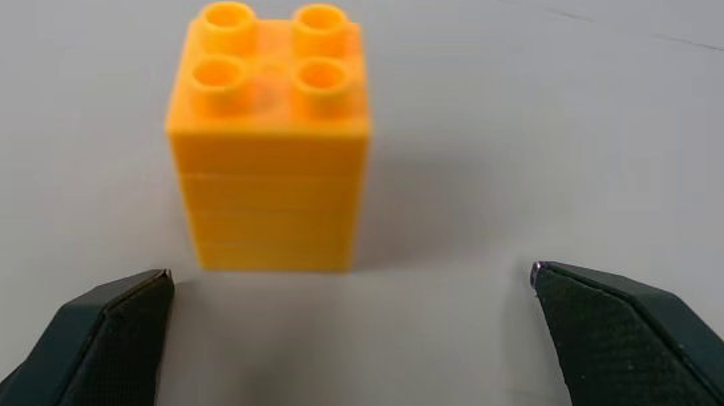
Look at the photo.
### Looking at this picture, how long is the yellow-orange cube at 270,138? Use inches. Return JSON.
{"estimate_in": 1.9}

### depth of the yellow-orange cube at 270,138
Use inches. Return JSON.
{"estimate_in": 3.1}

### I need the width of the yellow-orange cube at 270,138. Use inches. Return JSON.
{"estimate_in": 1.2}

